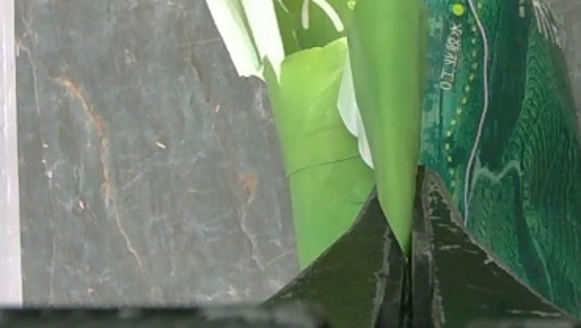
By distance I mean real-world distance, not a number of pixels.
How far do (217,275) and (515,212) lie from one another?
0.977 ft

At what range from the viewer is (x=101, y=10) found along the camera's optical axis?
22.65 inches

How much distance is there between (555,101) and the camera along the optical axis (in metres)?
0.296

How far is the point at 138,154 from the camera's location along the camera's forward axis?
0.562 meters

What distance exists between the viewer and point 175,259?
54.8 centimetres

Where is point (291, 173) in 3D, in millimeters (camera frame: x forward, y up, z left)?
(168, -2, -1)

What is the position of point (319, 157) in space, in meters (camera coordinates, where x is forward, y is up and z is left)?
(0.162, 0.002, -0.007)

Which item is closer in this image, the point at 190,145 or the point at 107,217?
the point at 190,145

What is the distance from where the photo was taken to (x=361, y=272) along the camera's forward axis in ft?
0.303

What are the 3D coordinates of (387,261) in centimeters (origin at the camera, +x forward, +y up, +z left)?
(9.6, -1.4, -1.4)

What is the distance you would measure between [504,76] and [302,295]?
207 mm

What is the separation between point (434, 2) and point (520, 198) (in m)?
0.088

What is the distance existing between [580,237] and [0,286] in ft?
1.767

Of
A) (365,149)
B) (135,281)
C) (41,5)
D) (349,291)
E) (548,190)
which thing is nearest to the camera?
(349,291)

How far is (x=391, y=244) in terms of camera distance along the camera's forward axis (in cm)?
10.3

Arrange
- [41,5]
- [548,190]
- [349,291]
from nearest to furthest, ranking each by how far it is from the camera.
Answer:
1. [349,291]
2. [548,190]
3. [41,5]

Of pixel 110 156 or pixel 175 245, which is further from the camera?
pixel 110 156

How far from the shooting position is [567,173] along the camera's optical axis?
29.5 cm

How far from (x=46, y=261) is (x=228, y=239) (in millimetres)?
213

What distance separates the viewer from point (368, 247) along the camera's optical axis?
10.1cm

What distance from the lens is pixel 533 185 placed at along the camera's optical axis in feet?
0.907

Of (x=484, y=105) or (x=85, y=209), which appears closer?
(x=484, y=105)

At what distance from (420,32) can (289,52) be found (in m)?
0.053
